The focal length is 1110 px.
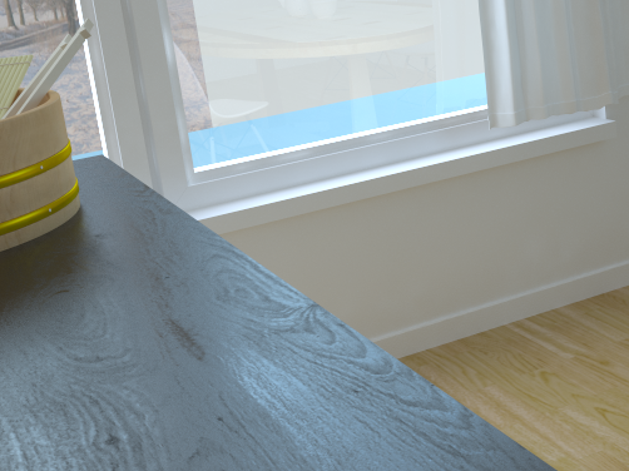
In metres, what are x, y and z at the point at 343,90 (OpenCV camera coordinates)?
(0.08, -0.40, 3.03)

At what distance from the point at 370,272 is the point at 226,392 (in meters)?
2.30

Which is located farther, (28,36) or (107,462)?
(28,36)

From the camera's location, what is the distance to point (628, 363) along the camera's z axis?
9.57ft

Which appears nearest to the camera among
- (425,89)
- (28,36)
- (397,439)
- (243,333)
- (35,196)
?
(397,439)

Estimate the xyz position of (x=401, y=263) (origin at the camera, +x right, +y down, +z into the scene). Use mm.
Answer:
(246, 79, 3118)

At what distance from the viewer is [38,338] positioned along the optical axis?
3.15ft

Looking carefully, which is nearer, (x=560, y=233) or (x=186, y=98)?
(x=186, y=98)

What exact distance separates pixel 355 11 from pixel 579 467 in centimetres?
134

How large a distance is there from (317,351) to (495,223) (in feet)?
7.97

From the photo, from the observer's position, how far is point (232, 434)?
0.74m

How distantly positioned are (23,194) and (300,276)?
178cm

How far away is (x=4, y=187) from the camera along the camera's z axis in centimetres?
123

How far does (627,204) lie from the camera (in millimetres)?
3389

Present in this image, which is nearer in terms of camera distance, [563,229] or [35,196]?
[35,196]

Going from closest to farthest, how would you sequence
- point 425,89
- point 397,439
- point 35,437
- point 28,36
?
point 397,439 < point 35,437 < point 28,36 < point 425,89

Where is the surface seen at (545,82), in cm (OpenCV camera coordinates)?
(64, -43, 303)

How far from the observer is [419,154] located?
3.13 metres

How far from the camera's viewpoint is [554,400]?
9.13ft

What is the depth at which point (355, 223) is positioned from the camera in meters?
3.03

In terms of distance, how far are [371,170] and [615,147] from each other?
0.82 m

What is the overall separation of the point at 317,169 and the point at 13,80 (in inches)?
62.9

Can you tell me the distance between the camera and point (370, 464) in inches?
26.4
